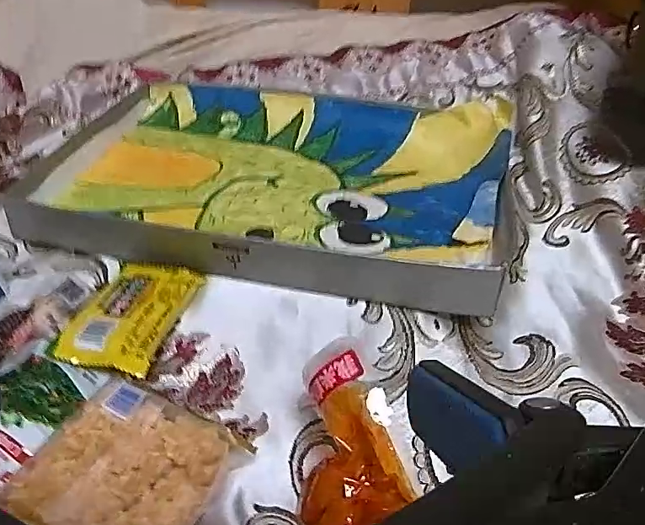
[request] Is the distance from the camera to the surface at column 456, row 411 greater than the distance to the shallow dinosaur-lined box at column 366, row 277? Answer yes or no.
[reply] no
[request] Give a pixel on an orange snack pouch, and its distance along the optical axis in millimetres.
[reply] column 350, row 463, 272 millimeters
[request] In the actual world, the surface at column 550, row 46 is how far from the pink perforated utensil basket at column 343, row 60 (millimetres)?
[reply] not in this picture
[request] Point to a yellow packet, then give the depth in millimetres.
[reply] column 128, row 318, 339 millimeters
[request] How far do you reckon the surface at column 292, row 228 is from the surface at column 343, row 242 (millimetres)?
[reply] 39 millimeters
